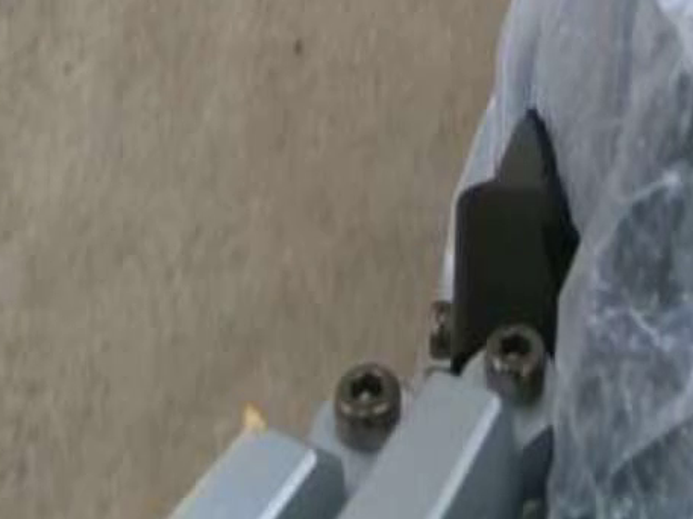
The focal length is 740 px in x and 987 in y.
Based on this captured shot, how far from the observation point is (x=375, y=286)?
1.406ft

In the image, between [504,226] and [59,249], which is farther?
[59,249]

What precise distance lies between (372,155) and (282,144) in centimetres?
5.3

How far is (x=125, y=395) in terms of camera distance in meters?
0.450

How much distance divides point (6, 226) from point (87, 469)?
118 millimetres

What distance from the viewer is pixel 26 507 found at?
45.4cm

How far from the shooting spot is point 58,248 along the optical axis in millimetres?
467

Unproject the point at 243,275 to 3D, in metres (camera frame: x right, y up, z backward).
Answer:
(-0.057, -0.006, -0.444)

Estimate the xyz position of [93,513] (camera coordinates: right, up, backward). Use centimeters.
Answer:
(-13.5, -10.3, -44.7)

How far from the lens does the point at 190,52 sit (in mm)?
468

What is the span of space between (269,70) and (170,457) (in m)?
0.174

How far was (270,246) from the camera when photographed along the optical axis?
443 mm

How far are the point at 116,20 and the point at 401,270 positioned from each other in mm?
213

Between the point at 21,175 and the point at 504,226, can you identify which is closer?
the point at 504,226

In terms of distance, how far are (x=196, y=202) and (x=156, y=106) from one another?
0.052 m

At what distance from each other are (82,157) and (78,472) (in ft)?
0.445

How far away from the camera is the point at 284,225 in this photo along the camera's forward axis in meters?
0.443

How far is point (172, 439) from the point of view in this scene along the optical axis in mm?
443

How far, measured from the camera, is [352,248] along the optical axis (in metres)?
0.434

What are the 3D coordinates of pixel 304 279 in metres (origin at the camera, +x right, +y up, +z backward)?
(-0.022, -0.008, -0.437)

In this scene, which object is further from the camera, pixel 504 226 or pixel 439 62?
pixel 439 62
